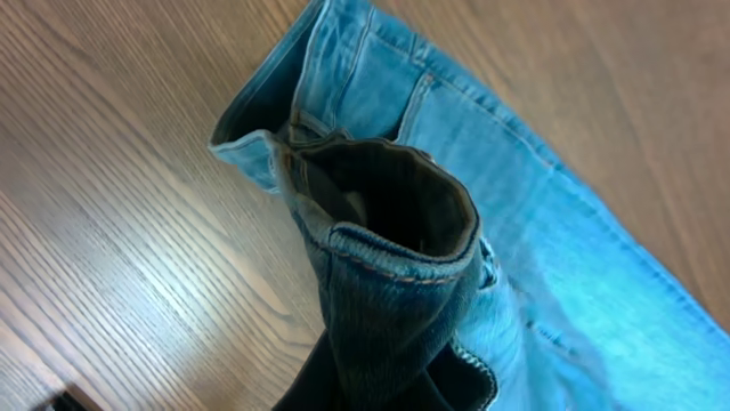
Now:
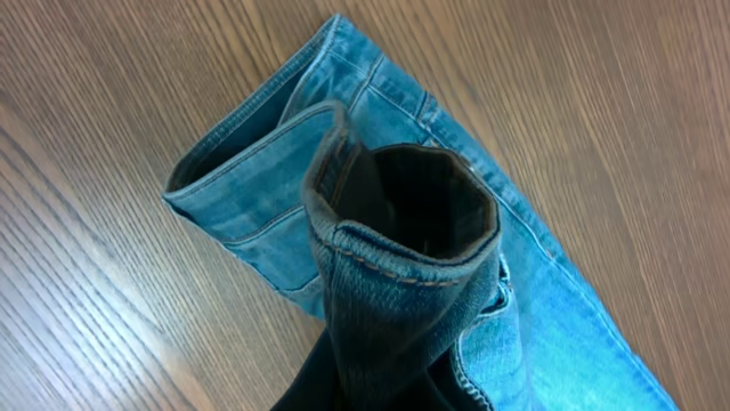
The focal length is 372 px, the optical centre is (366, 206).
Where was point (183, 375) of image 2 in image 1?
[253, 276]
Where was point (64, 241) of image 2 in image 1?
[147, 171]
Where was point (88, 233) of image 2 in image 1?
[164, 163]
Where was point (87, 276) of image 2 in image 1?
[168, 200]
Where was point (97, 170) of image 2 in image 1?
[164, 111]
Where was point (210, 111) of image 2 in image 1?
[246, 50]
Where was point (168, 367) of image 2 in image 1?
[241, 270]
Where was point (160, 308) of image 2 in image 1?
[228, 222]
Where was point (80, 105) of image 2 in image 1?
[144, 58]
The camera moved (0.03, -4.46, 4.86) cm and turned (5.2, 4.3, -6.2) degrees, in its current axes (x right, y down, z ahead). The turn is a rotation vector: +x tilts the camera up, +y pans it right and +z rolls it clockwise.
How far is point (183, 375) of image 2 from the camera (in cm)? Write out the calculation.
In image 1: (253, 276)
Lens distortion: small
Corrected for the turn = (253, 276) rotated by (-5.2, -4.3, 6.2) degrees = (210, 299)
Disparity in y = 299 - 375 = -76 px
Pixels from centre = 299 - 206 = 93 px
Depth = (focal length × move down - pixels from centre × move ahead) / disparity = (372 × (-4.46) - 93 × 4.86) / (-76) = (-1659.12 - 451.98) / (-76) = -2111.1 / (-76) = 27.8 cm
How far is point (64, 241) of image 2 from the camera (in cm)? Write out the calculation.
In image 1: (147, 171)
Lens distortion: small
Corrected for the turn = (147, 171) rotated by (-5.2, -4.3, 6.2) degrees = (113, 178)
Disparity in y = 178 - 241 = -63 px
Pixels from centre = 178 - 206 = -28 px
Depth = (focal length × move down - pixels from centre × move ahead) / disparity = (372 × (-4.46) - (-28) × 4.86) / (-63) = (-1659.12 - (-136.08)) / (-63) = -1523.04 / (-63) = 24.2 cm
